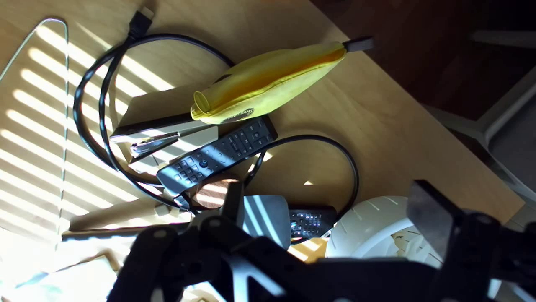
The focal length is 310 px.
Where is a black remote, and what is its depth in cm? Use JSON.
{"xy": [220, 154], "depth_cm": 44.0}
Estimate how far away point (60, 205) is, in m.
0.45
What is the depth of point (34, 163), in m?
0.42
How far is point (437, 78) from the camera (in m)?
1.29
